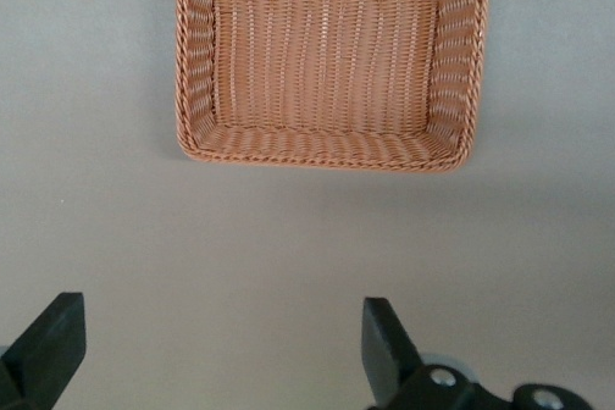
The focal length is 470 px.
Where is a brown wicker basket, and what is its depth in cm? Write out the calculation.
Pixel: (325, 56)
Edges: (177, 50), (480, 64)
Span in pixels = sqrt((480 - 177)**2 + (64 - 50)**2) = 303 px
Actual span ~ 34.3 cm
Distance from the camera = focal length * actual span / span in pixels = 470 * 34.3 / 303 = 53.2 cm
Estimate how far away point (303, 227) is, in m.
0.630
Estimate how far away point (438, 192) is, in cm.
61.7
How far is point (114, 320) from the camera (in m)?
0.659
